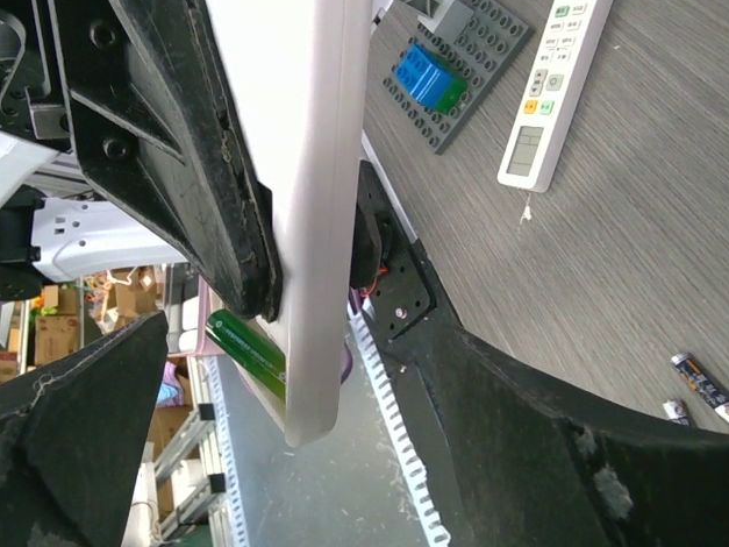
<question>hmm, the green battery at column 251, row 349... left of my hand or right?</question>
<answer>Easy: left.</answer>
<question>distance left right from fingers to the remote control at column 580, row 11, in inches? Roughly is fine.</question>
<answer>From here, 8in right.</answer>
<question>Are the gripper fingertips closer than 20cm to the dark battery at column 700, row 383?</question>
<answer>no</answer>
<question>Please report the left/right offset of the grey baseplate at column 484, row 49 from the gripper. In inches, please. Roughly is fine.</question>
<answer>It comes to 6in right.</answer>
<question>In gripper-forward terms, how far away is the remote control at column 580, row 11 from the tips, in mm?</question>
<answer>About 283mm, forward only.</answer>
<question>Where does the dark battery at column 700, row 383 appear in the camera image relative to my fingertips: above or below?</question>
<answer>The dark battery at column 700, row 383 appears below the fingertips in the camera image.</answer>
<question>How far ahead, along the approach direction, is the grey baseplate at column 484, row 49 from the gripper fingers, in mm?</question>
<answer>Still 342mm.</answer>
